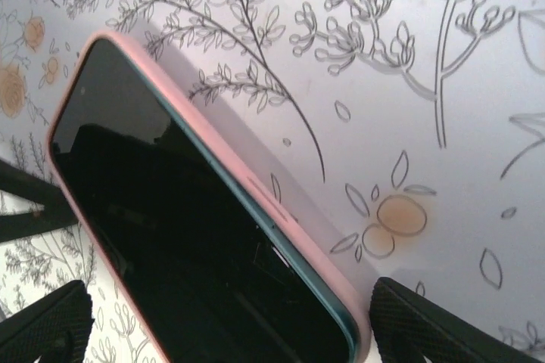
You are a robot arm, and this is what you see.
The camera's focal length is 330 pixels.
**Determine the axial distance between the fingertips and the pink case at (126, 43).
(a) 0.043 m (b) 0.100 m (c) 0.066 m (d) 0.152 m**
(c)

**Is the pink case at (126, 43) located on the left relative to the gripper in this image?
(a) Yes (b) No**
(a)

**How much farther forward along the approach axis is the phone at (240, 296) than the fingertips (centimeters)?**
0.8 cm

